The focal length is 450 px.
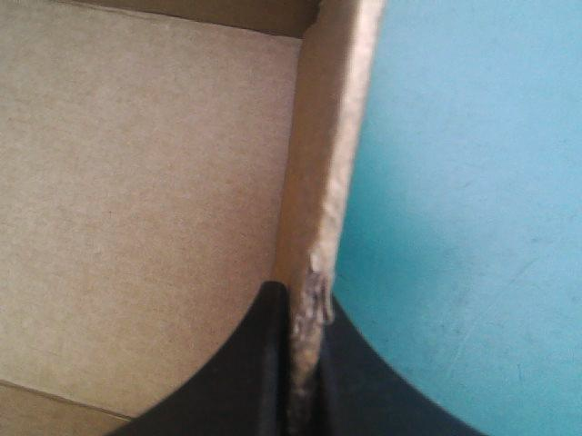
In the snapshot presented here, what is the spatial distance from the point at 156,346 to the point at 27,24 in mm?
150

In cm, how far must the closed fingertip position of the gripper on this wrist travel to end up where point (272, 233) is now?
6.6

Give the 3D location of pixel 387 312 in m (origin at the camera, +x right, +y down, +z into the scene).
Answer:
(0.041, 0.049, 0.190)

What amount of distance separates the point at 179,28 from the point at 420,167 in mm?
113

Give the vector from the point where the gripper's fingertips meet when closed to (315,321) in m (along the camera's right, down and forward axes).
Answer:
(0.004, -0.006, -0.028)

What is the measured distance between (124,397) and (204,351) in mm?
43

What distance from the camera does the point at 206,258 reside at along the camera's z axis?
192 millimetres

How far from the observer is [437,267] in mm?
185

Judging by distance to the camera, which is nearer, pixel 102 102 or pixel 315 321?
pixel 315 321

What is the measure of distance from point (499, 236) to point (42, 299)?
0.199 m

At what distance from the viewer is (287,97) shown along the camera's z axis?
18.1 cm

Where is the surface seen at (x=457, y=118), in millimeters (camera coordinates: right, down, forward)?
(66, -31, 178)

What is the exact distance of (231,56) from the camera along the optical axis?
0.599 ft

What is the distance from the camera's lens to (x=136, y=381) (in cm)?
19.9

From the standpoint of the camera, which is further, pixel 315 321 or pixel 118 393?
pixel 118 393

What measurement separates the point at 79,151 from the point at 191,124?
0.169ft

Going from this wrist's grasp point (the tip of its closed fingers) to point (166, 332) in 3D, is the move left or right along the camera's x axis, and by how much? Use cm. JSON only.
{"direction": "left", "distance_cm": 5.5}

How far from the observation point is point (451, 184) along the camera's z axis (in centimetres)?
18.1

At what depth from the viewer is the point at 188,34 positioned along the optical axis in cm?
18.4

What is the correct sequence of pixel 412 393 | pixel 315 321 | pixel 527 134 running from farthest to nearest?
pixel 527 134 → pixel 315 321 → pixel 412 393

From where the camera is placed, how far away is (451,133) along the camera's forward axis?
179 mm

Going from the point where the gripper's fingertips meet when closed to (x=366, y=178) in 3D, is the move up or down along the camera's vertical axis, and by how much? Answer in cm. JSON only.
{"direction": "up", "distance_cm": 4.0}

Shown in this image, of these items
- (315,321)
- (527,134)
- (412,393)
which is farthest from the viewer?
(527,134)

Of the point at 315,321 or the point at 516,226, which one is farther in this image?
the point at 516,226

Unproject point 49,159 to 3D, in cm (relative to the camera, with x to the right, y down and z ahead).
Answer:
(-10.5, -1.6, 19.8)

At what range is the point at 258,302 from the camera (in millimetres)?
104

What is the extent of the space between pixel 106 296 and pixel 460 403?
6.21 inches
